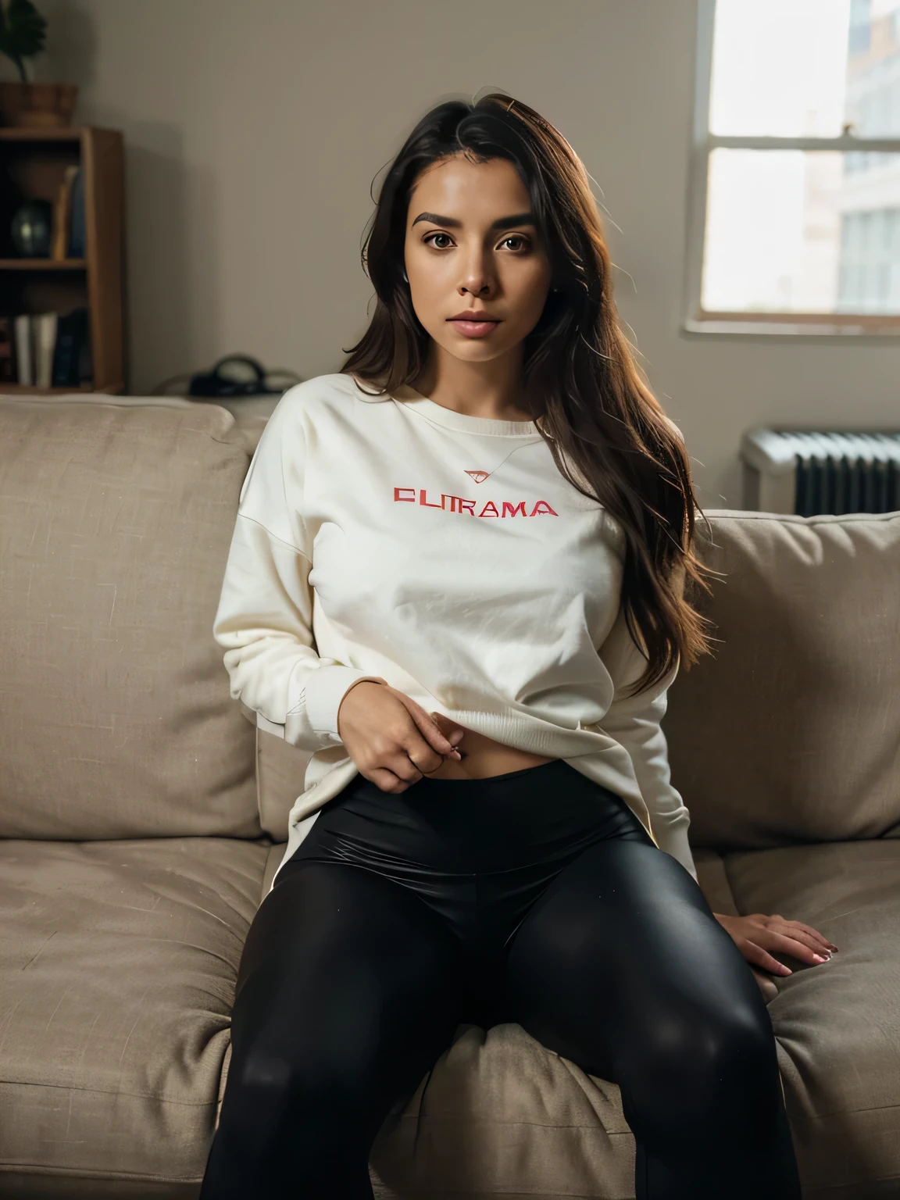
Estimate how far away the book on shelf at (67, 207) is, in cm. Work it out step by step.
Endpoints: (69, 166), (69, 256)
Actual size ≈ 27.8 cm
Size in the image = 256 − 166 = 90 px
Focal length ≈ 1110 px
Distance from the camera = focal length × actual size ÷ size in the image = 1110 × 27.8 ÷ 90 = 342.9 cm
